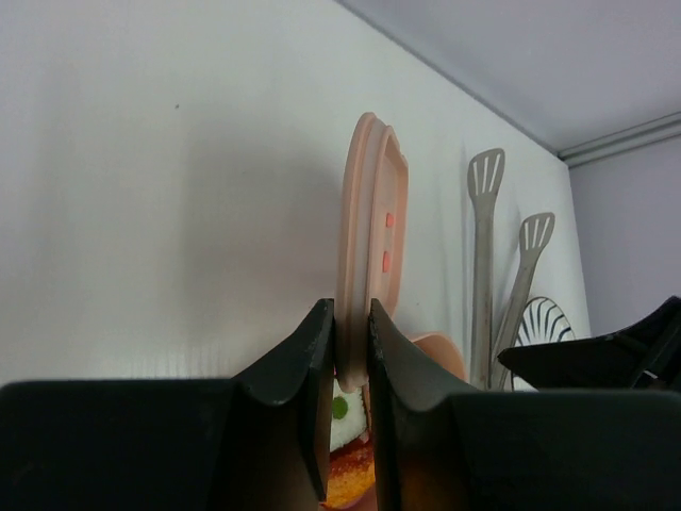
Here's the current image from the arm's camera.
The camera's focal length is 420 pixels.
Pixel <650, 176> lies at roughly 649 millimeters from the camera.
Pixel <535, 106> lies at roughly 566 millimeters from the camera.
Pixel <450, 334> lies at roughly 389 millimeters from the camera.
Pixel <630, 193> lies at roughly 666 millimeters from the camera.
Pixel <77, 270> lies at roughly 194 millimeters from the camera.
